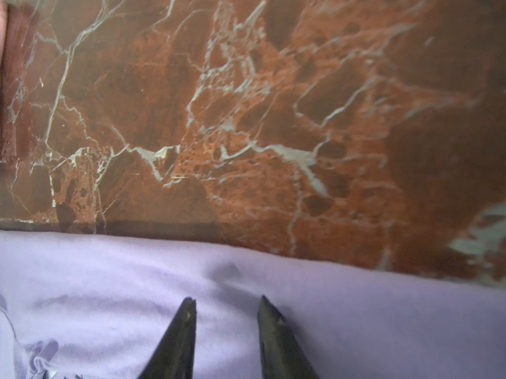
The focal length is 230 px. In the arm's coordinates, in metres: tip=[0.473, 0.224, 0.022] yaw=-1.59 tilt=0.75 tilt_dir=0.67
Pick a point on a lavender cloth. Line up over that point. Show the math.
Lavender cloth: pixel (70, 303)
Spot straight below the gripper: (234, 298)
Error right in the picture: about -0.136 m
Error up in the picture: about -0.030 m
Picture right, in the arm's axes = (cos(yaw), sin(yaw)) = (cos(-1.59), sin(-1.59)) = (-0.019, -1.000)
Picture up, in the arm's axes = (-sin(yaw), cos(yaw)) = (1.000, -0.019)
Move = error right * picture right + error up * picture up = -0.136 * (-0.019, -1.000) + (-0.030) * (1.000, -0.019) = (-0.027, 0.137) m
Goal = tip + move = (0.473, 0.224) + (-0.027, 0.137) = (0.446, 0.361) m
Length of the move = sqrt((-0.027)^2 + 0.137^2) = 0.140 m
Lined up to begin with (within 0.02 m)? 0.140 >= 0.02, so no
